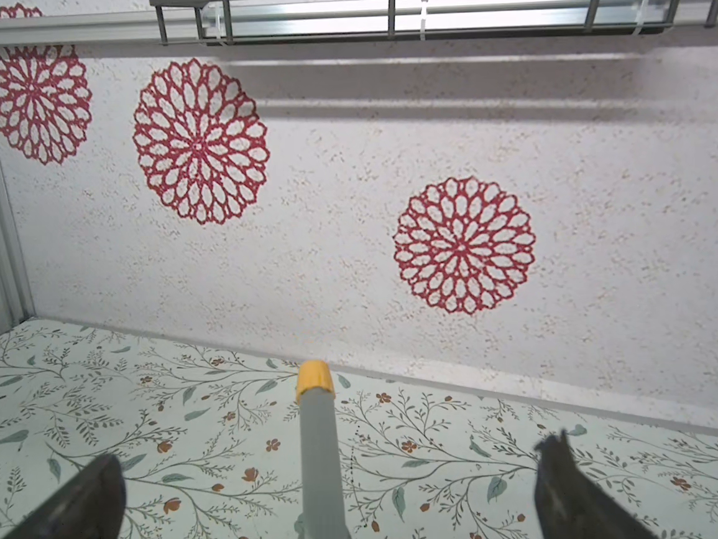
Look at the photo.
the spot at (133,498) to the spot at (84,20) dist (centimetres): 52.4
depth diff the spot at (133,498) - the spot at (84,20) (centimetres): -9.5
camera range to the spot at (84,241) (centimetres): 65.4
